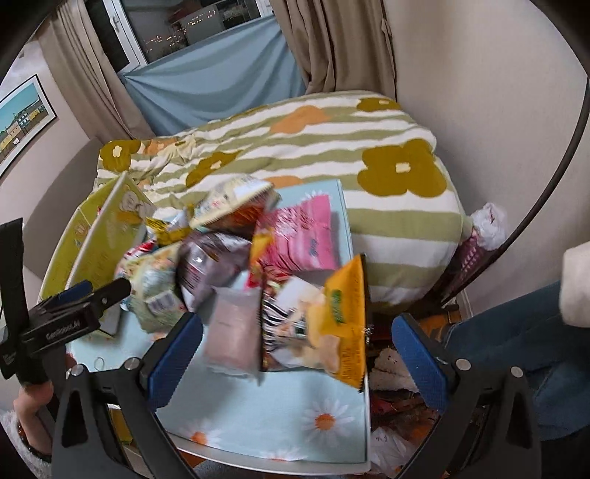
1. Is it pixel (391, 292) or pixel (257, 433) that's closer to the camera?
Pixel (257, 433)
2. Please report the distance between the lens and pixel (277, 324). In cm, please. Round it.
About 18 cm
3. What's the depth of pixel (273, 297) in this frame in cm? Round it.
About 20 cm
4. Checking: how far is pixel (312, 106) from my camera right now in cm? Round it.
About 89 cm
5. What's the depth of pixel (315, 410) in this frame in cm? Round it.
About 18 cm
